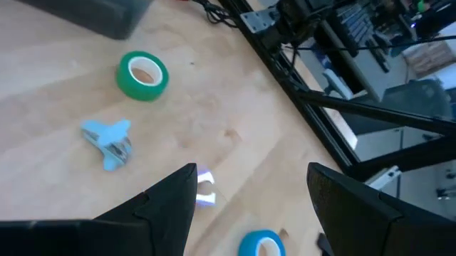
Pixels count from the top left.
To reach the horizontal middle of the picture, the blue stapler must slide right.
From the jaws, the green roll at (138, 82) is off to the left as seen in the photo.
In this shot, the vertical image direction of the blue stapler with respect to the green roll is down.
